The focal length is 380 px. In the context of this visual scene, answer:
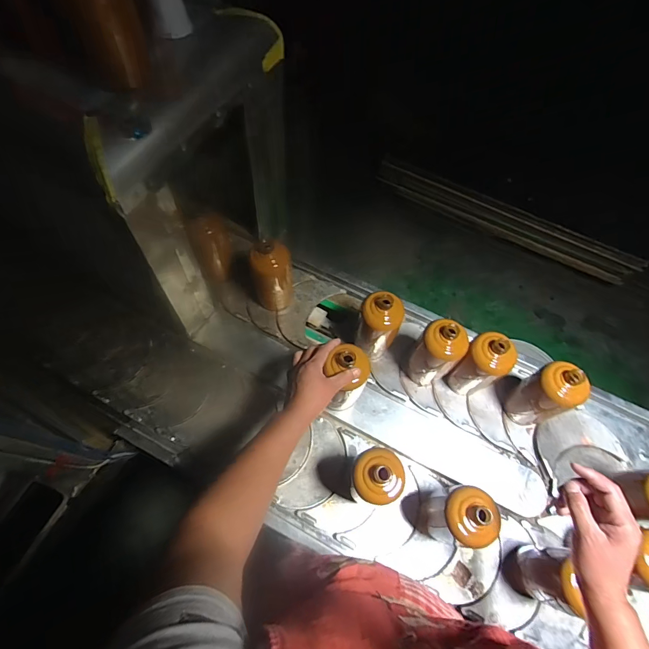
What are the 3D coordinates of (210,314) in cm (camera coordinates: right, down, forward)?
(-24.6, -2.2, 81.2)

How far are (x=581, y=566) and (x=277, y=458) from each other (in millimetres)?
363

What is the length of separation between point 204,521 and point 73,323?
63.4cm

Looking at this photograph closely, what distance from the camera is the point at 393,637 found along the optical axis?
0.879 ft

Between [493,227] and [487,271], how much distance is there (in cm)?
22.8

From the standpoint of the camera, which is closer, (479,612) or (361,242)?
(479,612)

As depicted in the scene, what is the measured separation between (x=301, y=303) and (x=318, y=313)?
1.85 inches

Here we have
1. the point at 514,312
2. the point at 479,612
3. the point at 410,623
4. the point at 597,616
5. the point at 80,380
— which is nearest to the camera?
the point at 410,623

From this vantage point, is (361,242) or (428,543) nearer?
(428,543)

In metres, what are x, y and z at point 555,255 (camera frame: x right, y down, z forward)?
(1.132, -0.339, 1.838)

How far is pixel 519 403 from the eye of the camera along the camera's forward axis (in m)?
0.776

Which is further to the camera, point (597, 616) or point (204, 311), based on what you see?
point (204, 311)

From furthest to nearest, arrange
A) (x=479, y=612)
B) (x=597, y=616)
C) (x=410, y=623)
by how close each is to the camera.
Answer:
1. (x=479, y=612)
2. (x=597, y=616)
3. (x=410, y=623)

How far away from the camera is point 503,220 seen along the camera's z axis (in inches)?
70.47

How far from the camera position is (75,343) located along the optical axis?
78.7cm

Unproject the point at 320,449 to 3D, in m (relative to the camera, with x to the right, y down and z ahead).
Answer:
(-0.008, 0.240, 0.724)

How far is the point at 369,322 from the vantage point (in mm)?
691

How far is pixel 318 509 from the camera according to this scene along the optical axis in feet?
2.207

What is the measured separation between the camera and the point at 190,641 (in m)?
0.216

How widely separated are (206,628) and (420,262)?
176.6 cm

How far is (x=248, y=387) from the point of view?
76.2 centimetres

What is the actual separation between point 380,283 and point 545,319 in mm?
766

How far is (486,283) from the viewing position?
69.47 inches
